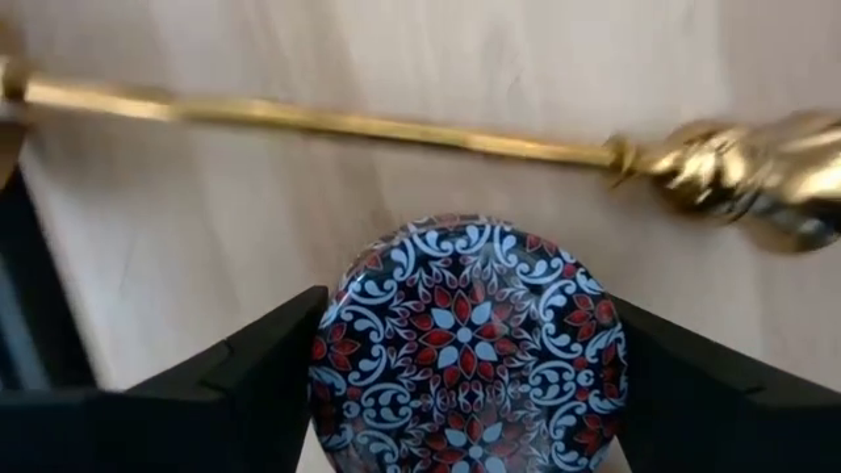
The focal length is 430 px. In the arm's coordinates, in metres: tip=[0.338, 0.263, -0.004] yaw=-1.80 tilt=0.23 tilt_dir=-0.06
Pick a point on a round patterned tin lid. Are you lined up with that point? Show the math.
Round patterned tin lid: pixel (468, 381)
Spot straight below the gripper: (460, 305)
Gap right in the picture ≈ 0.000 m
Gap up in the picture ≈ -0.006 m
Picture right, in the arm's axes = (cos(yaw), sin(yaw)) = (cos(-1.80), sin(-1.80)) = (-0.227, -0.974)
Picture up, in the arm's axes = (-sin(yaw), cos(yaw)) = (0.974, -0.227)
Move = gap right × picture right + gap up × picture up = 0.000 × (-0.227, -0.974) + (-0.006) × (0.974, -0.227) = (-0.006, 0.001) m
Goal = tip + move = (0.338, 0.263) + (-0.006, 0.001) = (0.332, 0.264) m
Length of the move = √((-0.006)² + 0.001²) = 0.006 m
Lined up (within 0.02 m)? 0.006 < 0.02, so yes
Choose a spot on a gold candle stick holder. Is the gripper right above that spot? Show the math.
Gold candle stick holder: pixel (731, 172)
Spot straight below the gripper: (460, 305)
Gap right in the picture ≈ 0.054 m
Gap up in the picture ≈ 0.034 m
Picture right, in the arm's axes = (cos(yaw), sin(yaw)) = (cos(-1.80), sin(-1.80)) = (-0.227, -0.974)
Picture up, in the arm's axes = (-sin(yaw), cos(yaw)) = (0.974, -0.227)
Move = gap right × picture right + gap up × picture up = 0.054 × (-0.227, -0.974) + 0.034 × (0.974, -0.227) = (0.021, -0.060) m
Goal = tip + move = (0.338, 0.263) + (0.021, -0.060) = (0.359, 0.203) m
Length of the move = √(0.021² + (-0.060)²) = 0.064 m
Lined up (within 0.02 m)? 0.064 ≥ 0.02, so no
